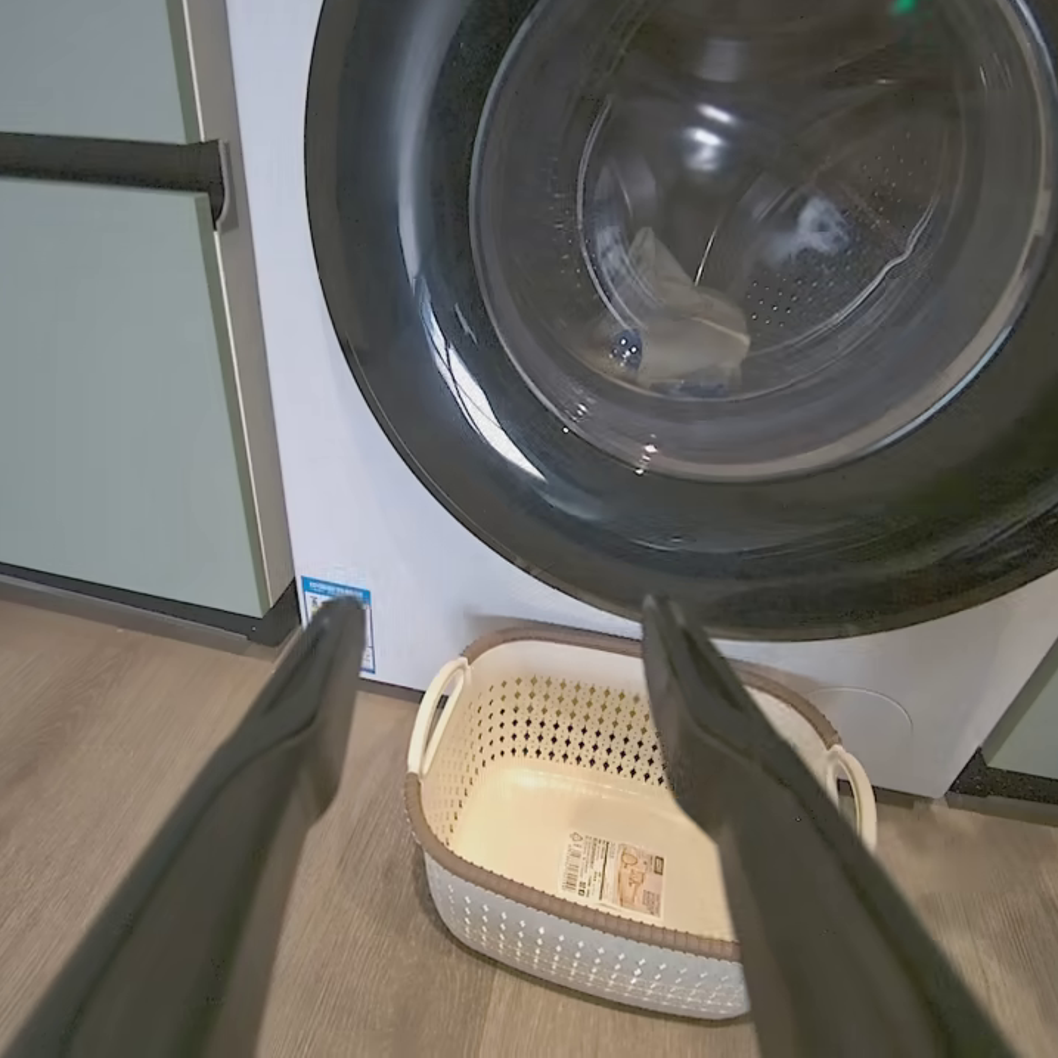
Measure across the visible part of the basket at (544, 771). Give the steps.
Real span ≈ 27.0 cm
Opposite edges: (503, 632), (611, 1000)
Apparent span = √((611 − 503)² + (1000 − 632)²) = 384 px
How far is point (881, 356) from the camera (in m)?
0.42
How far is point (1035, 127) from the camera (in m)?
0.33
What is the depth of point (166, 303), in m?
0.53
